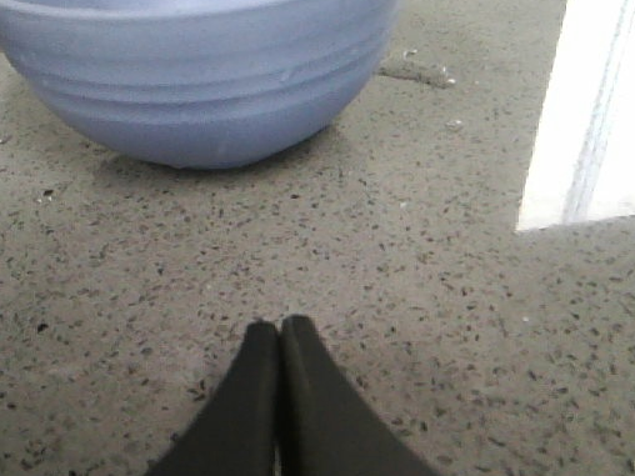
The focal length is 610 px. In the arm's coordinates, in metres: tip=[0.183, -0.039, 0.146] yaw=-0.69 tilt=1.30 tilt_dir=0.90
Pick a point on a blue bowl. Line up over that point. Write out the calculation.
Blue bowl: at (191, 24)
Going straight down, the gripper lands at: (298, 456)
Offset right in the image: about -0.019 m
Offset up in the image: about 0.071 m
Image right, in the arm's axes = (cos(yaw), sin(yaw)) = (cos(-0.69), sin(-0.69)) = (0.771, -0.637)
Image up, in the arm's axes = (-sin(yaw), cos(yaw)) = (0.637, 0.771)
Move = offset right * image right + offset up * image up = -0.019 * (0.771, -0.637) + 0.071 * (0.637, 0.771) = (0.031, 0.067) m
Target = tip + move = (0.183, -0.039) + (0.031, 0.067) = (0.214, 0.028) m
Length of the move = sqrt(0.031^2 + 0.067^2) = 0.074 m
Lined up to begin with (within 0.02 m)? 0.074 >= 0.02, so no
